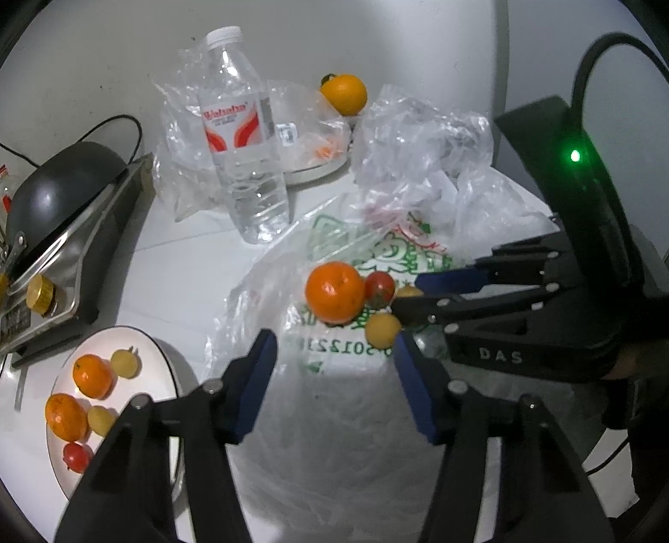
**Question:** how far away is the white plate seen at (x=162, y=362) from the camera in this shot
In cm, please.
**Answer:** 14.6cm

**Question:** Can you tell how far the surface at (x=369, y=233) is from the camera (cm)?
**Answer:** 22.6cm

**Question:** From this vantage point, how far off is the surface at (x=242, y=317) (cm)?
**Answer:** 14.3cm

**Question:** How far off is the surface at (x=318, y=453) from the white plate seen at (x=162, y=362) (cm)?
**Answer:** 12.1cm

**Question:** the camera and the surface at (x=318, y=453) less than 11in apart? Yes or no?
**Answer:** yes

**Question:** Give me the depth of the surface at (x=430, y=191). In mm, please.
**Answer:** 202mm

